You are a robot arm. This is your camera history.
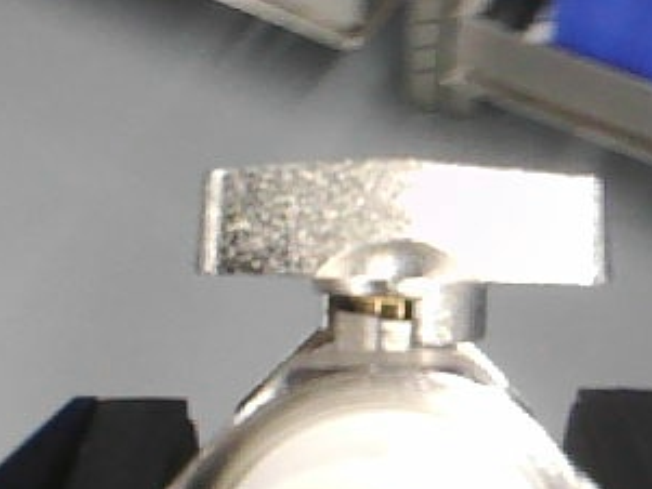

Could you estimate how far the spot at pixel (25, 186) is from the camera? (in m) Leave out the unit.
1.42
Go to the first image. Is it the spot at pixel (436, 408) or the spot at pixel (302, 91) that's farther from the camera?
spot at pixel (302, 91)
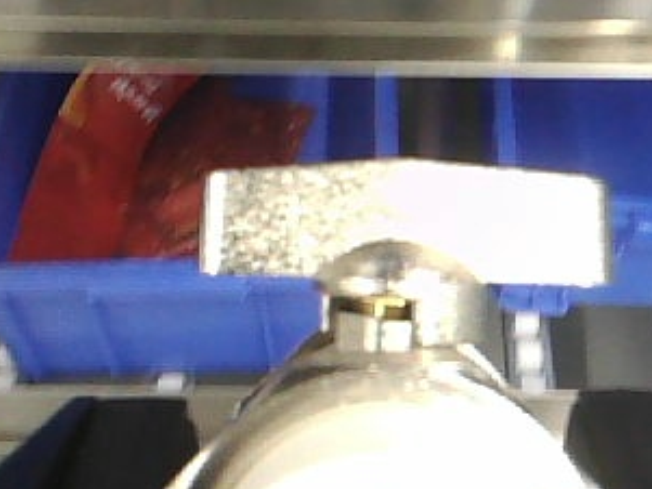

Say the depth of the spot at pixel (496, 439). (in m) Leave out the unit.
0.10
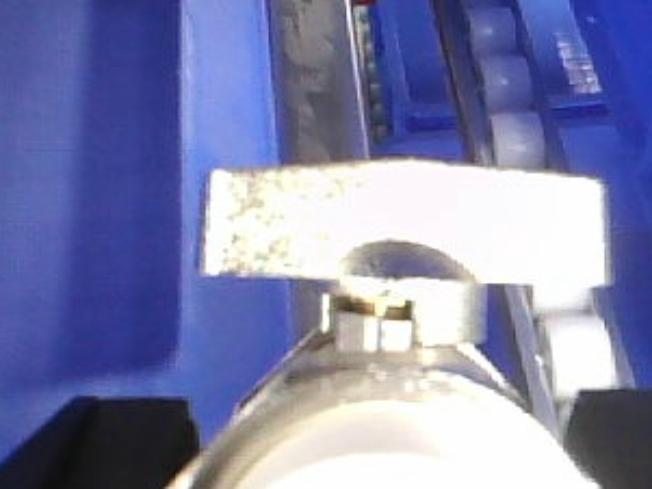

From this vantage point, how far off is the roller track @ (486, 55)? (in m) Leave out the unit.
0.50
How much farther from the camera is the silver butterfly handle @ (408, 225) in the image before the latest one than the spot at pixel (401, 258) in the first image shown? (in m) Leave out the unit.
0.03
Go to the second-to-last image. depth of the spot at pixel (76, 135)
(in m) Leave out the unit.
0.96
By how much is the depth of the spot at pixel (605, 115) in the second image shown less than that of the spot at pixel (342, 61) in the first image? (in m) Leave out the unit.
0.49
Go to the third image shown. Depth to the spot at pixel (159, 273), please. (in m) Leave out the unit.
0.40
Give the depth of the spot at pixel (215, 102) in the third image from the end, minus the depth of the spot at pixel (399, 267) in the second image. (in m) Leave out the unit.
1.33
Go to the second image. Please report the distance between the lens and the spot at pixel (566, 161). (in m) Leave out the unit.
1.08
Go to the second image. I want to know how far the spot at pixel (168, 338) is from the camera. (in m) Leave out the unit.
0.94
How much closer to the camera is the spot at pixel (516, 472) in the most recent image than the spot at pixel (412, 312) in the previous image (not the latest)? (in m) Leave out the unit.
0.05
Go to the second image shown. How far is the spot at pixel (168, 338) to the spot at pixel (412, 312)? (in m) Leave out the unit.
0.82
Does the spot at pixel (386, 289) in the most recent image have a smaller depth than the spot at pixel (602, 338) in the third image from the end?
yes
